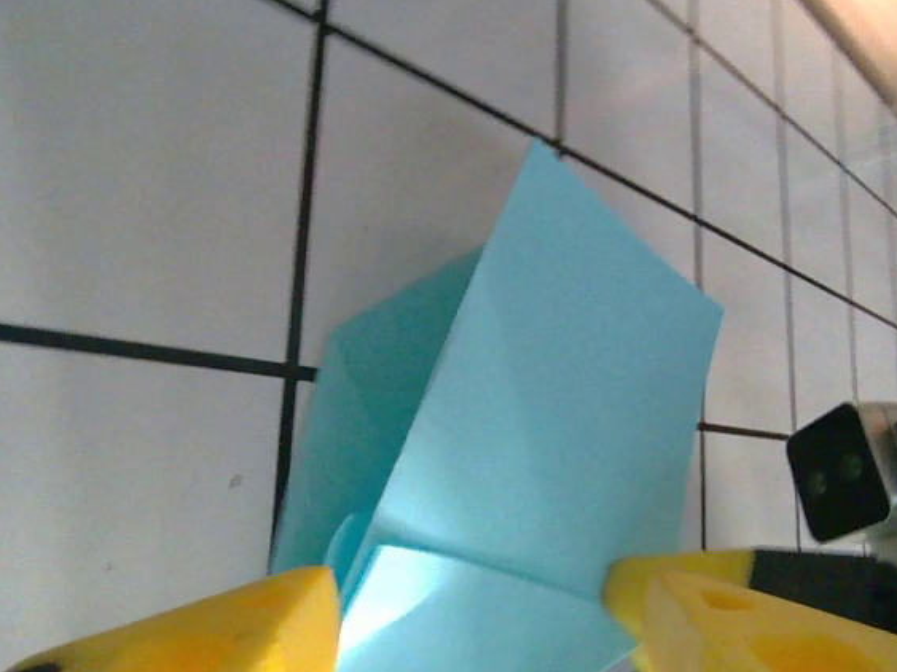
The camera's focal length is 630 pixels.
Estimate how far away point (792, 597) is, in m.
0.16
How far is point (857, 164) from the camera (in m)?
0.47
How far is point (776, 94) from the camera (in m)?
0.39
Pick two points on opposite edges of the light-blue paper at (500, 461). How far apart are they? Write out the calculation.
Real span ~ 11.4 cm
Edge pixels: (312, 418), (683, 503)
Span in the image = sqrt((683 - 312)**2 + (503 - 418)**2) = 381 px
